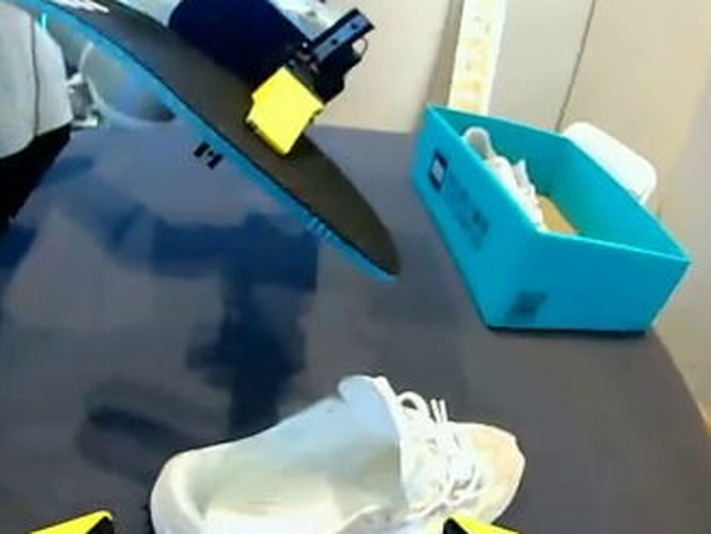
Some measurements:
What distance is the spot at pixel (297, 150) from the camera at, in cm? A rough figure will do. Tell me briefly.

The spot at pixel (297, 150) sits 21 centimetres from the camera.

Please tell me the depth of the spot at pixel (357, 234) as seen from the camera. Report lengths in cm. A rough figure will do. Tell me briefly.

The depth of the spot at pixel (357, 234) is 19 centimetres.

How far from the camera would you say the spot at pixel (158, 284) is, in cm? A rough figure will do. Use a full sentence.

The spot at pixel (158, 284) has a depth from the camera of 49 centimetres.

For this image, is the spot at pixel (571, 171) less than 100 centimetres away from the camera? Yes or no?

yes

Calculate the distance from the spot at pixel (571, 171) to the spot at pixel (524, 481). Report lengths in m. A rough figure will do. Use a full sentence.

The direct distance between the spot at pixel (571, 171) and the spot at pixel (524, 481) works out to 0.60 metres.

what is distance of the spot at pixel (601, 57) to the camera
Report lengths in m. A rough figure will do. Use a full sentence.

The range from the camera to the spot at pixel (601, 57) is 2.06 metres.

